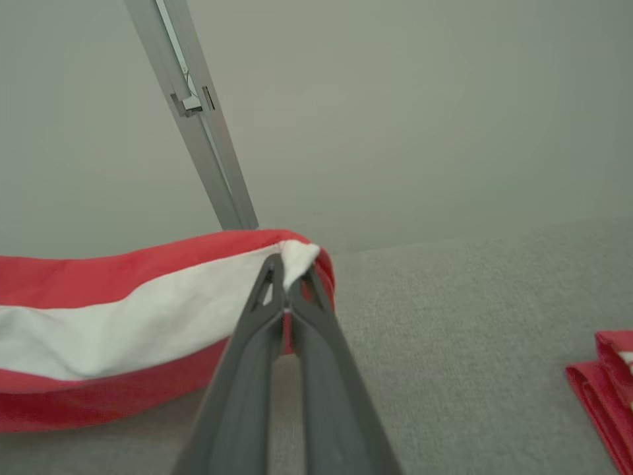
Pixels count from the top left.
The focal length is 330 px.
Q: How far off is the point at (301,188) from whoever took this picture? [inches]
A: 22.4 inches.
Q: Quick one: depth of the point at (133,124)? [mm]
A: I'd estimate 496 millimeters.
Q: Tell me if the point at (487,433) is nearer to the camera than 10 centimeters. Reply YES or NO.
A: NO
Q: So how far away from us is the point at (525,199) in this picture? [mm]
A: About 582 millimeters from the camera.
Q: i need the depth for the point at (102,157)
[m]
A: 0.528 meters or so.
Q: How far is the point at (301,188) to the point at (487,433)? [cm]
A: Somewhere around 44.7 centimeters.
